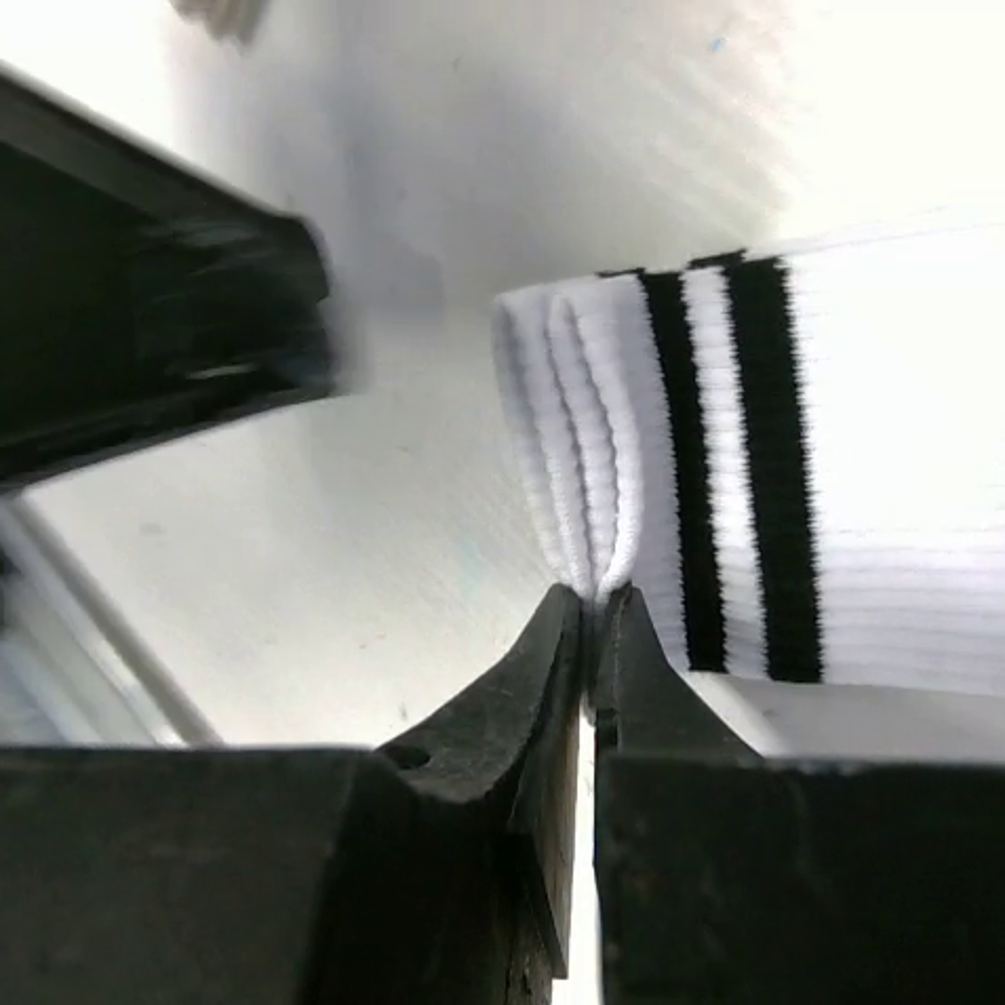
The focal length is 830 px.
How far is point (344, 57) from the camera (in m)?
0.168
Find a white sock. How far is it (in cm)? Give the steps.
Location: (909, 458)
Edge pixels: (891, 230), (891, 685)
Size in the image = 685 - 230 = 455 px
Actual size: about 7.4 cm
Depth = focal length * actual size / size in the image = 830 * 7.4 / 455 = 13.5 cm
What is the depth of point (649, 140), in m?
0.141
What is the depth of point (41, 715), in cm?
31.2
